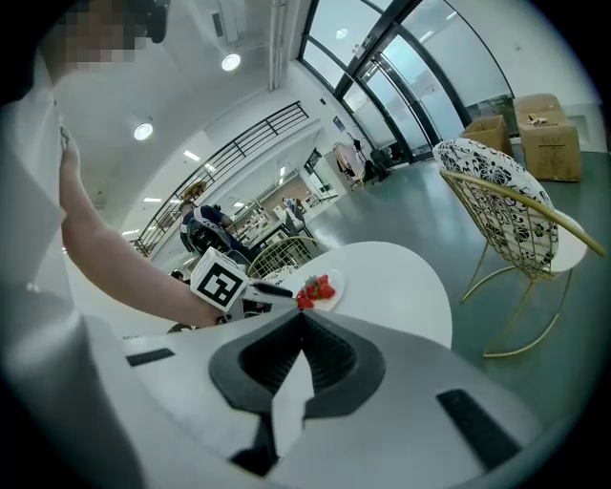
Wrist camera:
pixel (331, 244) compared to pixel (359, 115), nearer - Pixel (331, 244)
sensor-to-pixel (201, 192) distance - 4.04 m
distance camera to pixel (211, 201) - 3.98 m
